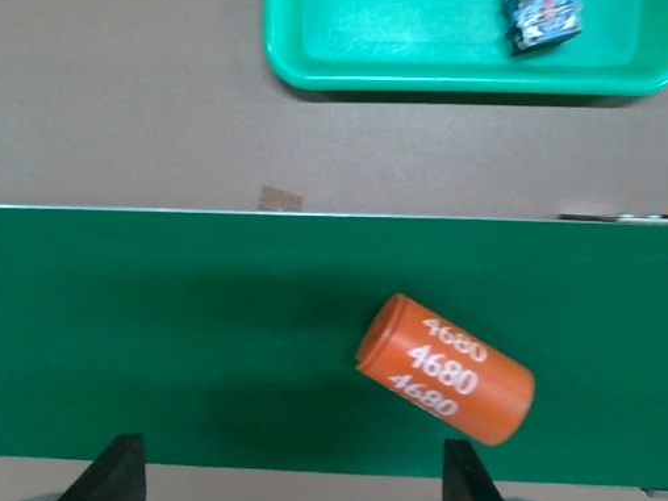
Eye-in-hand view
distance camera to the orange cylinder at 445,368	22.9cm
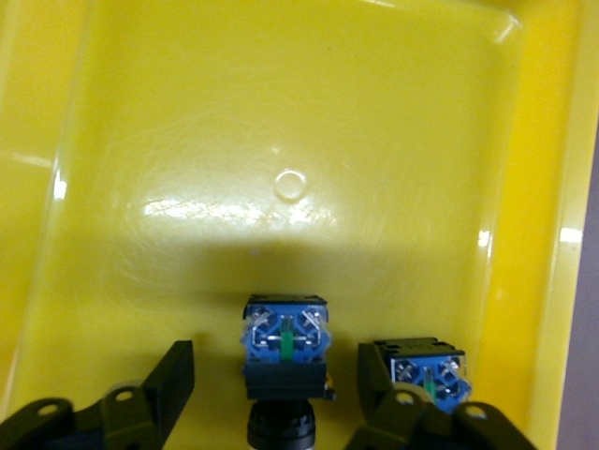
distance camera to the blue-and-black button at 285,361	14.6cm
